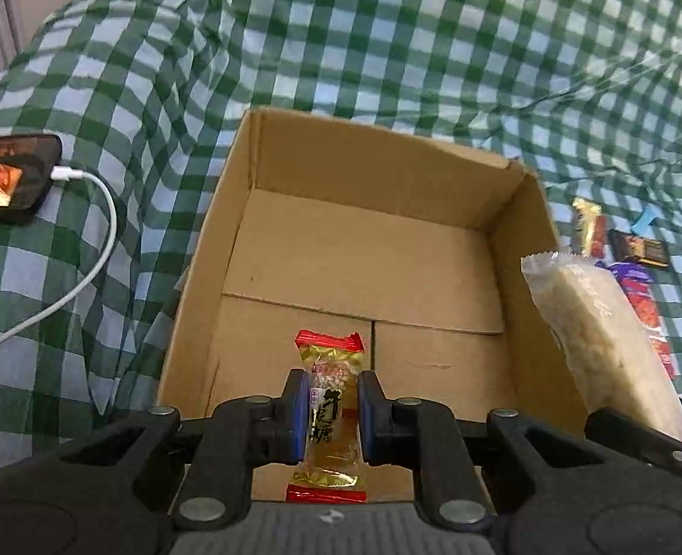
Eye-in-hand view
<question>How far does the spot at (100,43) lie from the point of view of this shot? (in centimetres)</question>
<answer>Its depth is about 35.6 centimetres.</answer>
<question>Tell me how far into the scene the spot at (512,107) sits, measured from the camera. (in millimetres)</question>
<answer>Its depth is about 631 millimetres.</answer>
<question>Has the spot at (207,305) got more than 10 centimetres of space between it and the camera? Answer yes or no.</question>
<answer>yes</answer>
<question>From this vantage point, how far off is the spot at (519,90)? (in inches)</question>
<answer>Maybe 24.4 inches.</answer>
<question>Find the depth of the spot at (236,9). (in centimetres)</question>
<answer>It's 52.5 centimetres away.</answer>
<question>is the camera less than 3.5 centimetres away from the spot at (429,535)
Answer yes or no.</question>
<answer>no</answer>
